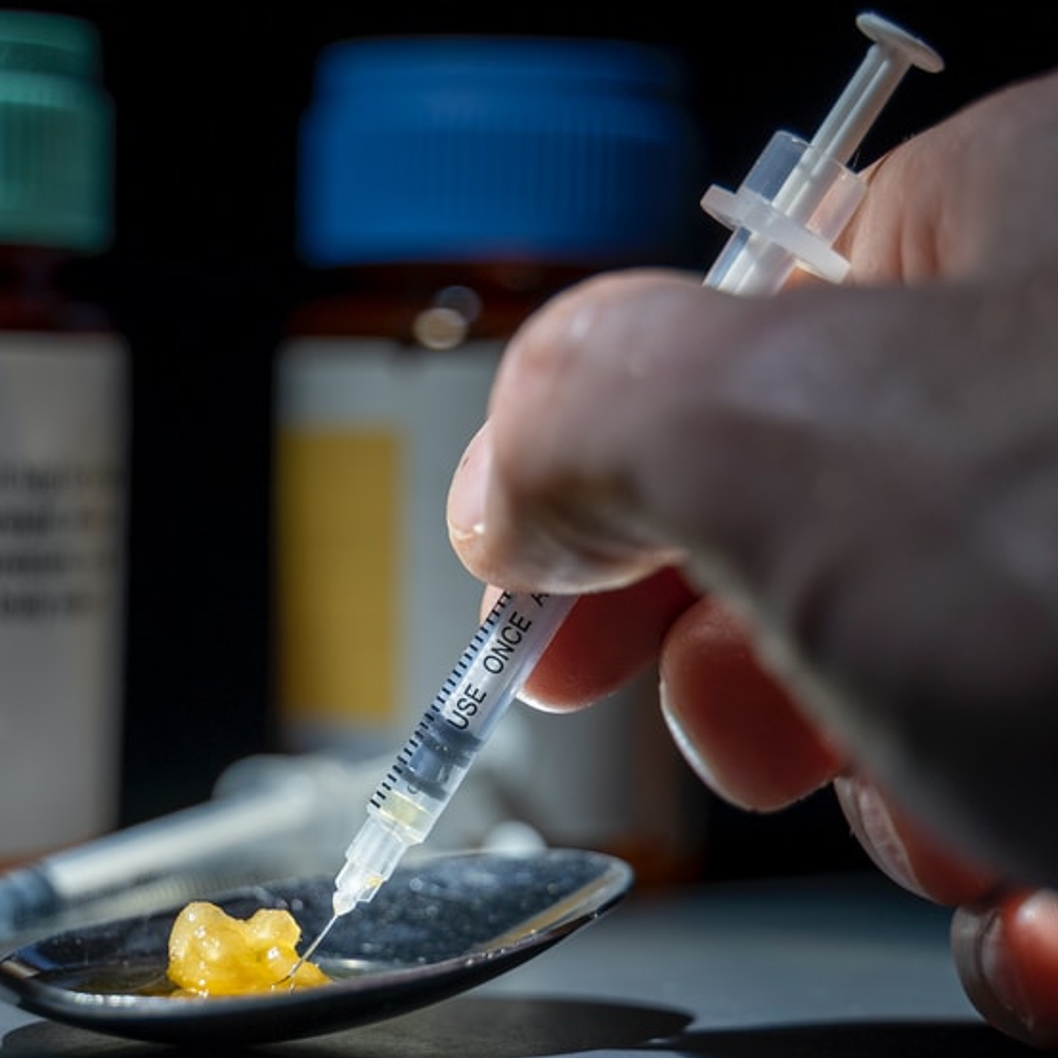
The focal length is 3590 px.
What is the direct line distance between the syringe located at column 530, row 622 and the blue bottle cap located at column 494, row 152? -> 8.3 cm.
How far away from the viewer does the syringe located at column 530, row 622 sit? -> 34.7 cm.
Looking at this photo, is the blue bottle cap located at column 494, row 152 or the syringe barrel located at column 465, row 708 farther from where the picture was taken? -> The blue bottle cap.
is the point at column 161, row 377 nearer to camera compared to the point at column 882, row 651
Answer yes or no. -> No.
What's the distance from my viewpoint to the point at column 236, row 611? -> 51.7 cm.
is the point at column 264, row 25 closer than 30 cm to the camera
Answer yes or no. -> No.
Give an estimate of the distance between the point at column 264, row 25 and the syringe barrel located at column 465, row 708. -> 17.5 cm.
